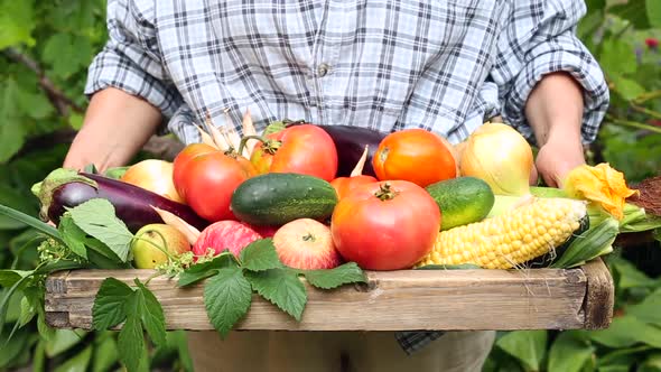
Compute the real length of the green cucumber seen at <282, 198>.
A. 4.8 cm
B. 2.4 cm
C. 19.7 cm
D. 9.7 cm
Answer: D
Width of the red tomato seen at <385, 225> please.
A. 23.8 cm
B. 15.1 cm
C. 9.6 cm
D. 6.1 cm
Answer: C
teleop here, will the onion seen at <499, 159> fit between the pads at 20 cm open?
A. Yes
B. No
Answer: A
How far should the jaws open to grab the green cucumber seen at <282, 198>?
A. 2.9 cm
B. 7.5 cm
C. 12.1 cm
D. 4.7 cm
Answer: D
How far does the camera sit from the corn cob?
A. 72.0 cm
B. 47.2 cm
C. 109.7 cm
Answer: C
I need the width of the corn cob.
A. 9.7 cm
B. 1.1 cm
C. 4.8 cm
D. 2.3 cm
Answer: C
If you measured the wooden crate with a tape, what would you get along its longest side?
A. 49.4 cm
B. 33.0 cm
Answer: A
